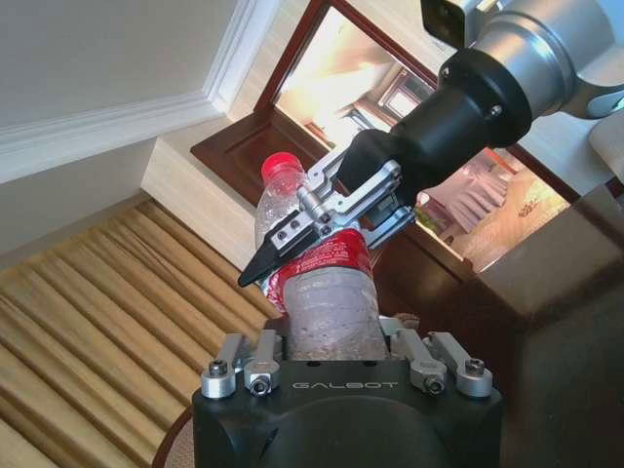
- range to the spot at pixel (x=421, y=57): 1.50 metres
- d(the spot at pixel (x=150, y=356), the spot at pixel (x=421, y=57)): 1.82 metres
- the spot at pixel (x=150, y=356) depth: 1.89 metres
